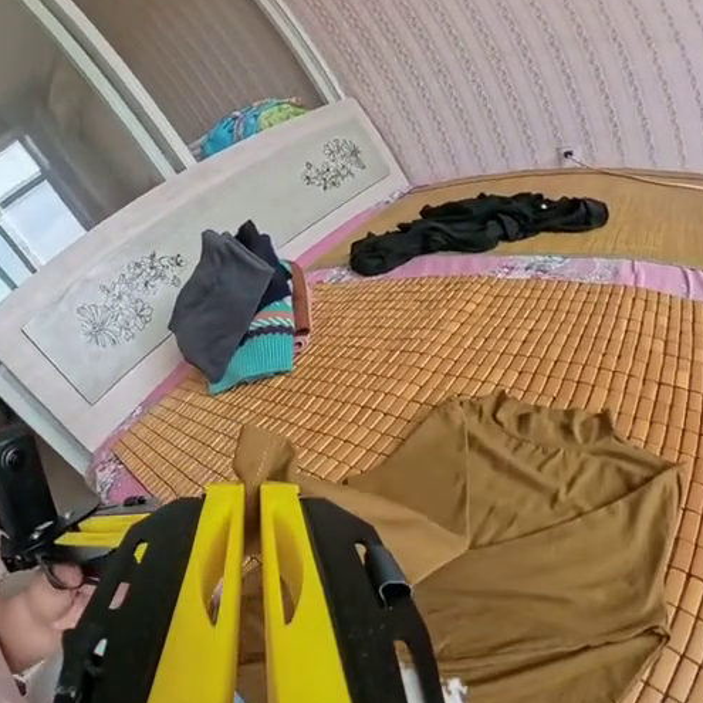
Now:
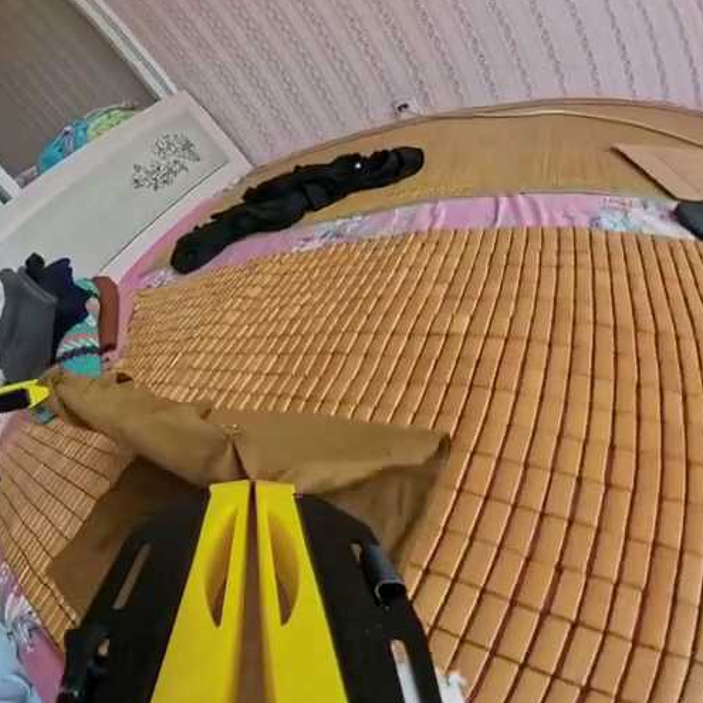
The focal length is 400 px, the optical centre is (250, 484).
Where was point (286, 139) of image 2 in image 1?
[448, 164]
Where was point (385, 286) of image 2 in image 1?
[610, 330]
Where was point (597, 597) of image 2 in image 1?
out of view
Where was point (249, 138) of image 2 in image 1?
[411, 156]
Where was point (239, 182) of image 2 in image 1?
[400, 197]
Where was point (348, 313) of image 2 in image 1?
[582, 347]
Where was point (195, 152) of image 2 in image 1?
[361, 160]
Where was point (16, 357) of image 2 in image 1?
[200, 322]
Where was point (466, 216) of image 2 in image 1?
[663, 281]
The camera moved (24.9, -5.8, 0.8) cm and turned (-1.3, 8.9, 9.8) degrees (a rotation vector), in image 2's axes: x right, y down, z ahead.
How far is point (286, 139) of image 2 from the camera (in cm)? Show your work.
Match in image 1: (448, 164)
Lens distortion: too large to triangulate
Estimated depth ≈ 132.5 cm
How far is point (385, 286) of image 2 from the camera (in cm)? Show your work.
Match in image 1: (610, 330)
Lens distortion: too large to triangulate
Estimated depth ≈ 51.1 cm
